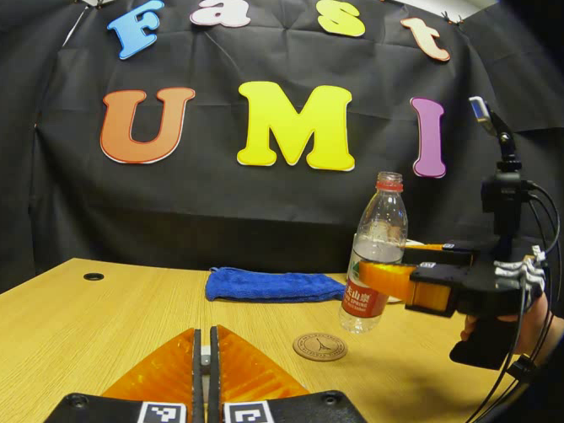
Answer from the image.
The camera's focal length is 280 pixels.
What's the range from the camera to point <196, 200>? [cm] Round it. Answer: 71 cm, roughly.
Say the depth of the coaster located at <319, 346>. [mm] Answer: 371 mm from the camera.
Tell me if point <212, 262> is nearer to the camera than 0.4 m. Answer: No
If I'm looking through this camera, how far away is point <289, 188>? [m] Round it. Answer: Roughly 0.74 m from the viewpoint.
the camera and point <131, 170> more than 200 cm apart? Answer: No
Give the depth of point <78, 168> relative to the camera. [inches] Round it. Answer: Approximately 25 in.
